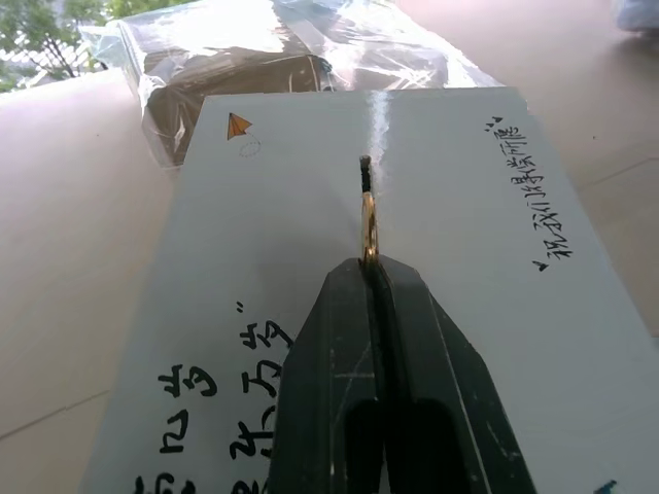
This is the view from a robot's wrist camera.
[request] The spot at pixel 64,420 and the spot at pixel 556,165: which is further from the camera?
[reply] The spot at pixel 64,420.
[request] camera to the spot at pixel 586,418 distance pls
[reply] 3.4 inches.
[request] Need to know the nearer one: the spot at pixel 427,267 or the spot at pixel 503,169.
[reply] The spot at pixel 427,267.
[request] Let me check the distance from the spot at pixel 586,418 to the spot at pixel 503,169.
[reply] 3.0 inches.
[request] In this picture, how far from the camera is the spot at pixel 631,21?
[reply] 16.3 inches.
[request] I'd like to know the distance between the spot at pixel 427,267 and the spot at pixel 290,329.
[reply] 1.6 inches.
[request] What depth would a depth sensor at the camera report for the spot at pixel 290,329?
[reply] 3.9 inches.
